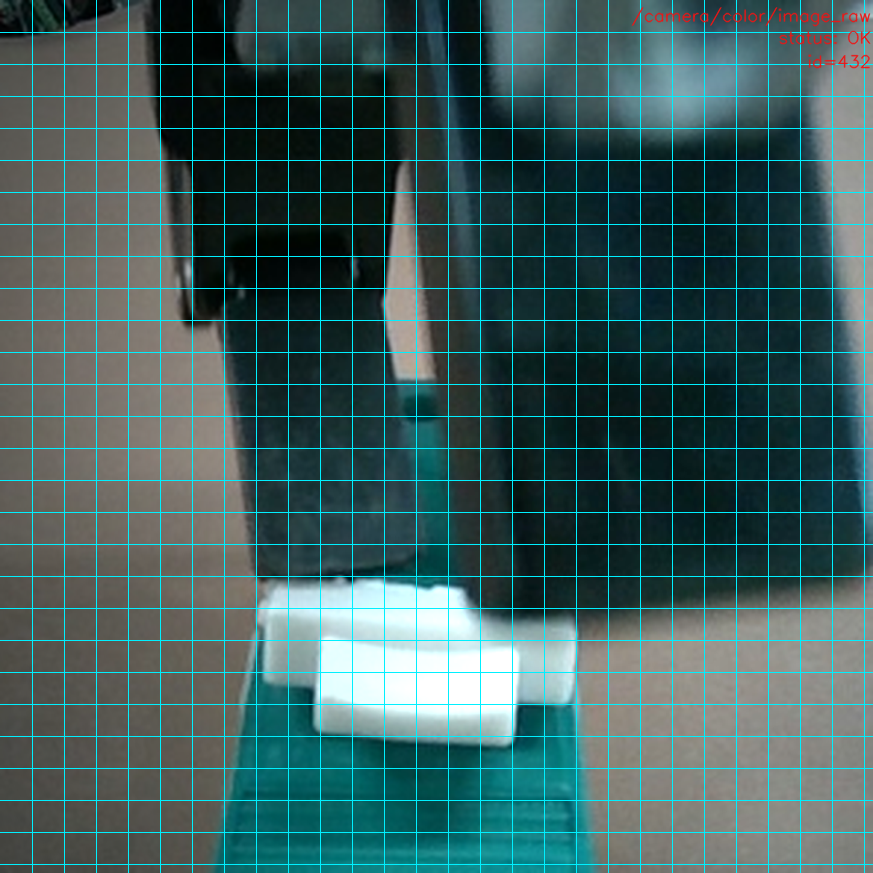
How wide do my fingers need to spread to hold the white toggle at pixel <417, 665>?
Around 11 mm.
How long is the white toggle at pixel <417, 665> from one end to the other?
Around 23 mm.
